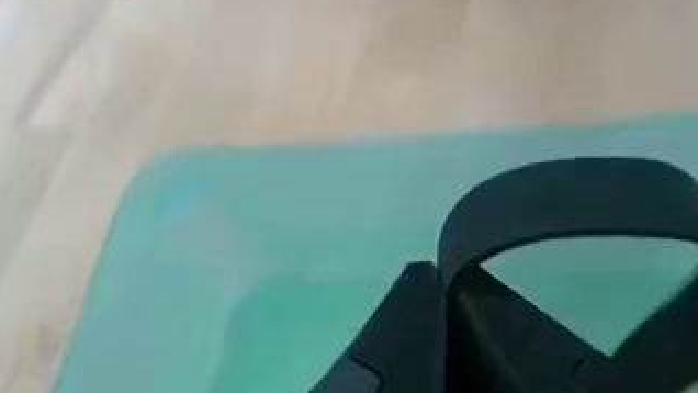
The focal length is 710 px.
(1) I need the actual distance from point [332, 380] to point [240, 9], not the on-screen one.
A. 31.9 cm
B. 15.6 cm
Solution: A.
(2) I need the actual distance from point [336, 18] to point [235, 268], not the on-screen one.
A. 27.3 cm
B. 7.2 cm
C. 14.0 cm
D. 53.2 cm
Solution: C.
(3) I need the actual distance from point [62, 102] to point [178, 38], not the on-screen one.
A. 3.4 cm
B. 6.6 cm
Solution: B.
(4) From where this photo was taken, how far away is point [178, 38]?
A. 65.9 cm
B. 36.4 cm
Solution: B.
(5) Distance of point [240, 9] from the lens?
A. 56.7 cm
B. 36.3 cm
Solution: B.
